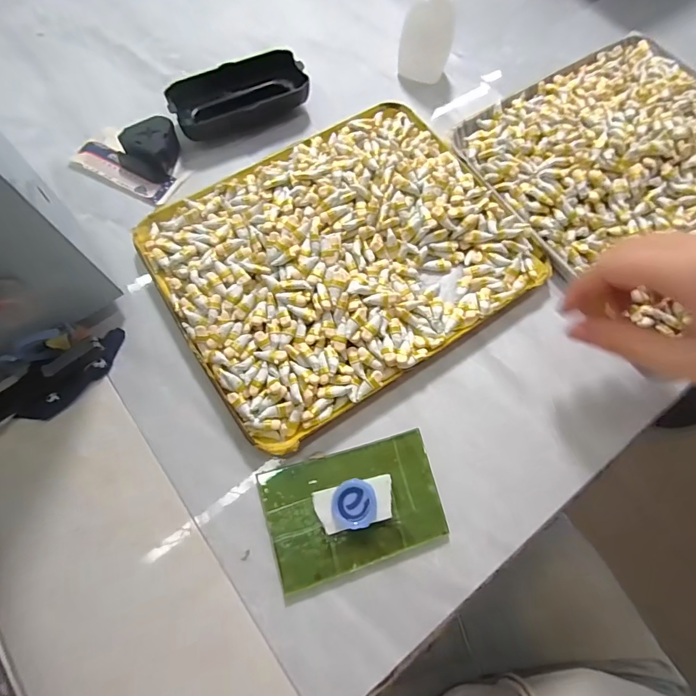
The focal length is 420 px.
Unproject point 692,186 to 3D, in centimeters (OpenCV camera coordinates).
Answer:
(25.3, -11.9, 30.5)

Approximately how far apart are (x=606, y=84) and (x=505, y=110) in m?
0.090

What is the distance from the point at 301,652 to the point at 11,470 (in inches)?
7.98

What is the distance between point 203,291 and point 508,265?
21.7 centimetres

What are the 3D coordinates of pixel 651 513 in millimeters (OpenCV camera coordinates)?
(705, 383, 964)

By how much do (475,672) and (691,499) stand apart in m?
0.856

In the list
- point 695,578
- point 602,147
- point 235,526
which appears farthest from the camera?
point 695,578

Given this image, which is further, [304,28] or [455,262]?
[304,28]

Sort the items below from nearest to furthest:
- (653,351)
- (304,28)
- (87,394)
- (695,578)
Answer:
(653,351), (87,394), (304,28), (695,578)

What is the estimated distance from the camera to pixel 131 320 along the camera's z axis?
29.2cm

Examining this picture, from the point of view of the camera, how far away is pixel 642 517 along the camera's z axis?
97.3 centimetres

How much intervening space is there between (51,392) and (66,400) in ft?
0.033

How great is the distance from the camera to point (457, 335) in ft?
0.931

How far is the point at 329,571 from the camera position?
0.238 m

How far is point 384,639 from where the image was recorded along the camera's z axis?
23.0cm

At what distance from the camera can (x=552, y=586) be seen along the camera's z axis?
1.394 feet

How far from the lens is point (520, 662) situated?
0.386m

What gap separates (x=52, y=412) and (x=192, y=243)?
144mm

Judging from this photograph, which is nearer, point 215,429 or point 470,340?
point 215,429

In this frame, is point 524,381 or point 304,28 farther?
point 304,28

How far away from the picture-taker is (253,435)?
0.847 ft

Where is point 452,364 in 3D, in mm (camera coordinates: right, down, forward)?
(72, 11, 288)

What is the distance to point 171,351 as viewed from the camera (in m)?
0.285
